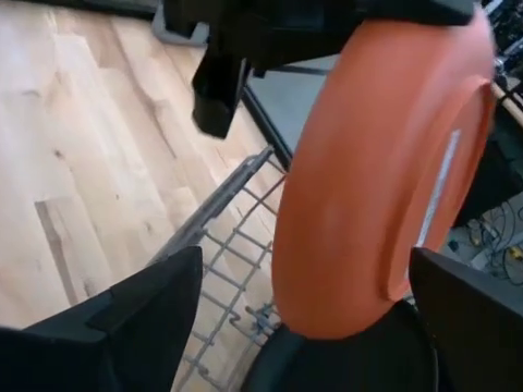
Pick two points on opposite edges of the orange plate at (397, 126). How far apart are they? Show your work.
Physical size ≈ 13.8 cm
Edge pixels: (319, 338), (435, 27)
Size in pixels = √((435 - 319)² + (338 - 27)²) = 332 px
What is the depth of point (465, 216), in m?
2.32
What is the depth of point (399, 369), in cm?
27.8
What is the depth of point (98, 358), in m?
0.06
